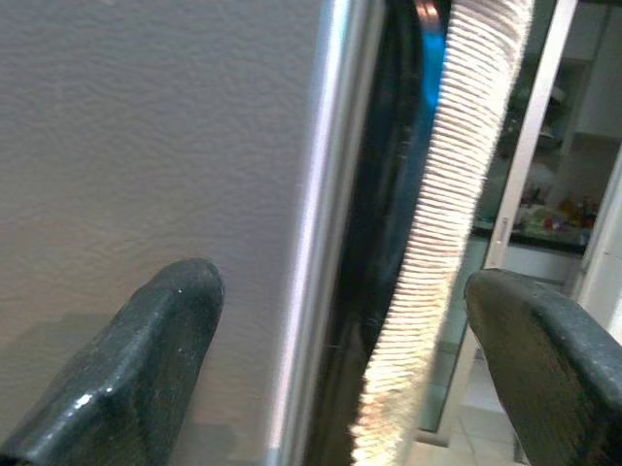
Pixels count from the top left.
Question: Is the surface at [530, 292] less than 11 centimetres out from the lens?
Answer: yes

